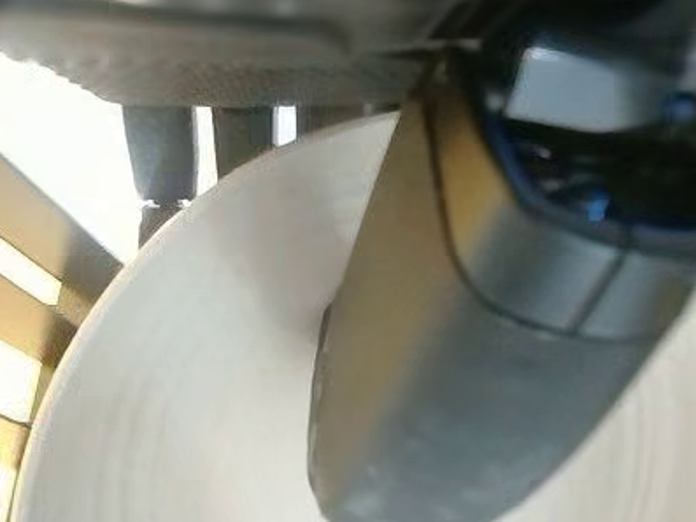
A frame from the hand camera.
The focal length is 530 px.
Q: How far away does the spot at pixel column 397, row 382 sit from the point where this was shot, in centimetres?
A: 5.6
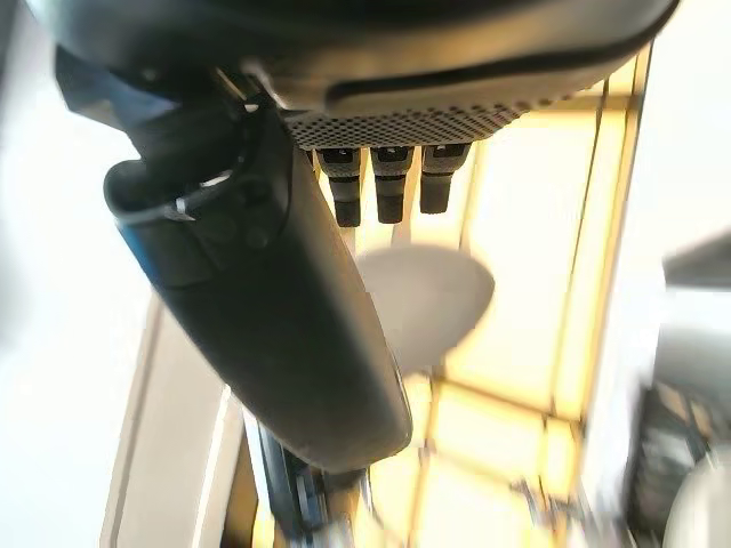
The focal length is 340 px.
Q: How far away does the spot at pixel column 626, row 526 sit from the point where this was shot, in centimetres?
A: 50.0
